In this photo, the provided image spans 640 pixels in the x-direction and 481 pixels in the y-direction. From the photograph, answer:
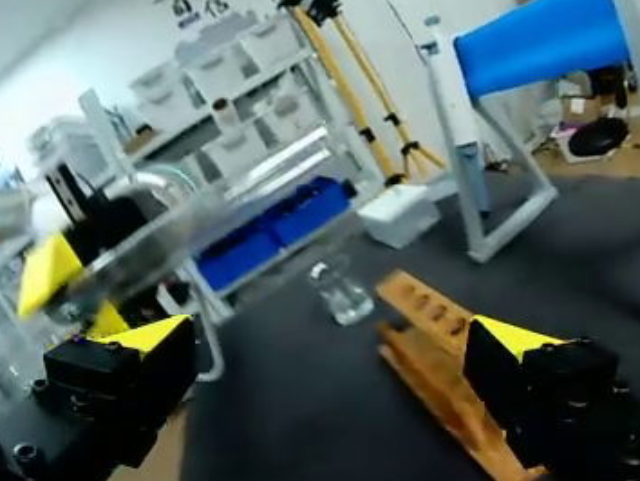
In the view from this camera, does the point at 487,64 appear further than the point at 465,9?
No

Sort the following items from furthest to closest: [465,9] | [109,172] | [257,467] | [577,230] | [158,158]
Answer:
[465,9]
[158,158]
[109,172]
[577,230]
[257,467]

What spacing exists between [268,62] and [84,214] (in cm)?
185.4

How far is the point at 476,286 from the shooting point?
435 millimetres

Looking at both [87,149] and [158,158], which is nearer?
[87,149]

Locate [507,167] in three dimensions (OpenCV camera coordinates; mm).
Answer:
(1376, -508, 2528)

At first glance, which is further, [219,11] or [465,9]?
[465,9]

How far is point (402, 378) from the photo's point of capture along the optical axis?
0.366 m

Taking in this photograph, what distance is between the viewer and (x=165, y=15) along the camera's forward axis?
2081 millimetres

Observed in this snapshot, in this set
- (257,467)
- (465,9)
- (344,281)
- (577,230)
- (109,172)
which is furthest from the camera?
(465,9)

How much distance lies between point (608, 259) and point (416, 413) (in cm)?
24.8

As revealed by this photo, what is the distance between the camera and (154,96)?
5.864 feet

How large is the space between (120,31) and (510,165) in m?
2.959

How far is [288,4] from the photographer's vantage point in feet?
5.293

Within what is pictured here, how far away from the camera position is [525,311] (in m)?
0.345

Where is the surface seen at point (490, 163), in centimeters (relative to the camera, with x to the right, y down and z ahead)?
(129.5, -55.6, 264.3)

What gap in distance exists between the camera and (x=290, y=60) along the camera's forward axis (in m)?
1.805

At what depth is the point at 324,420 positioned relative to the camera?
1.246ft

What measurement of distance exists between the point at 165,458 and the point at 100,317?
202.1cm

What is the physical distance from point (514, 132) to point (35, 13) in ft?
8.987

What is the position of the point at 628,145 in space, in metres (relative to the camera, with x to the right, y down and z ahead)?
(1.845, -0.495, 1.677)

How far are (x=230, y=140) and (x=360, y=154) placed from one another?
969 mm

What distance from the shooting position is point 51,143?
5.345 ft
